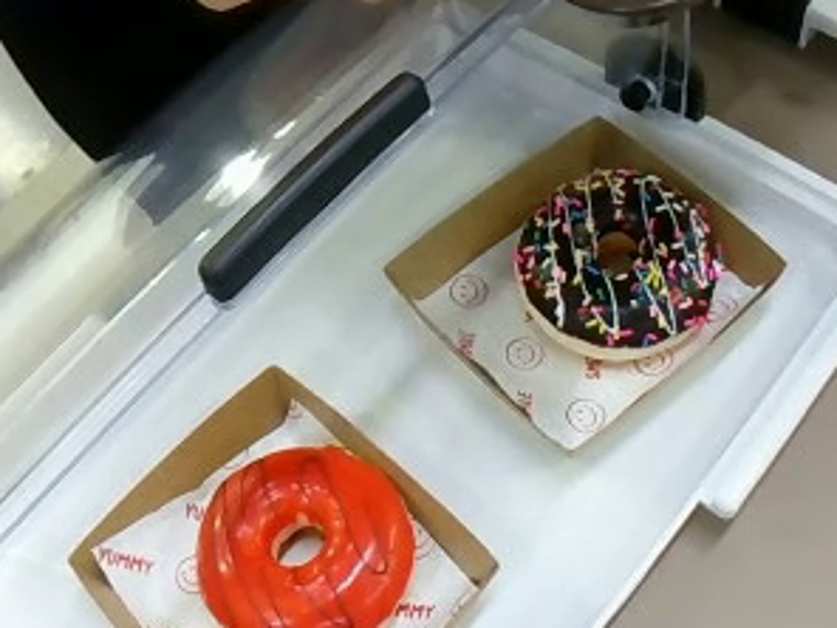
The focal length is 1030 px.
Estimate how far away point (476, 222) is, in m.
0.490
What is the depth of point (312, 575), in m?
0.406
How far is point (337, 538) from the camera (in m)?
0.410
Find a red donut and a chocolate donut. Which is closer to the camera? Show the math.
Red donut: at (303, 609), depth ≈ 39.8 cm
Chocolate donut: at (617, 261), depth ≈ 45.5 cm
Comparison: 39.8 < 45.5
Answer: red donut
